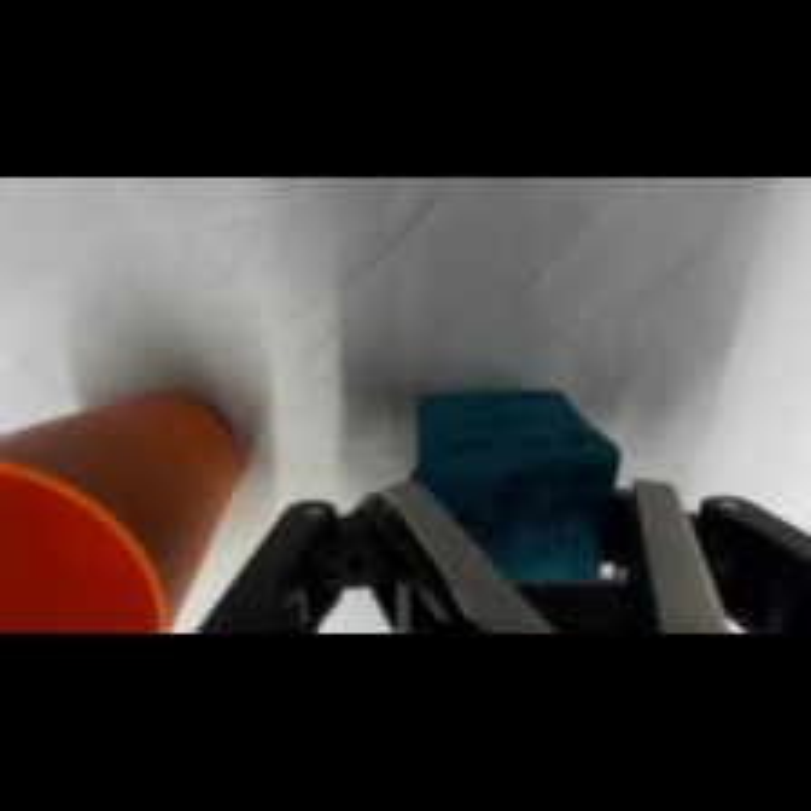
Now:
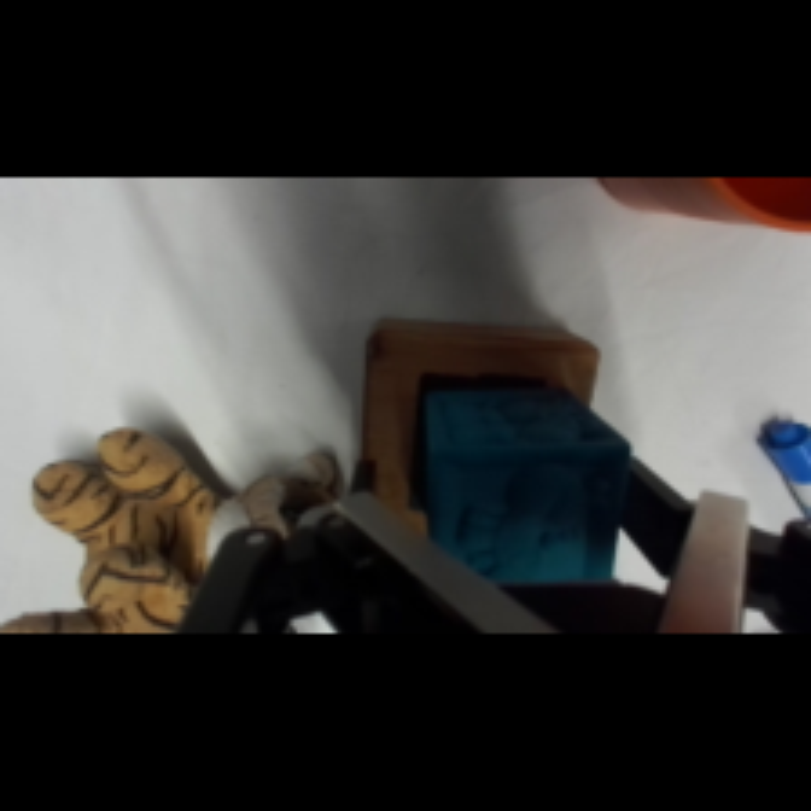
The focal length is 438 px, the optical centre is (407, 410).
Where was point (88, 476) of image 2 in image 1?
out of view
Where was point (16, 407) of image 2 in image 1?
out of view
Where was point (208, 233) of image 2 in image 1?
out of view
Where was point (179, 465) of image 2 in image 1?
out of view
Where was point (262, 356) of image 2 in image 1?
out of view
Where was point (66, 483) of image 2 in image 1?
out of view
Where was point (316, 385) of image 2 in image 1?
out of view
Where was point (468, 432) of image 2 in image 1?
moved
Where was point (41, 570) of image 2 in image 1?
out of view
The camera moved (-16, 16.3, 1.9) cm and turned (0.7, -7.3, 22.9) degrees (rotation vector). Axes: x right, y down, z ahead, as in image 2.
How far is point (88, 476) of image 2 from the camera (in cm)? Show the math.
Same point in image 1: out of view, so can't triangulate
Estimated depth ≈ 19.7 cm
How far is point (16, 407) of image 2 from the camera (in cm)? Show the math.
Same point in image 1: out of view, so can't triangulate
Estimated depth ≈ 21.1 cm
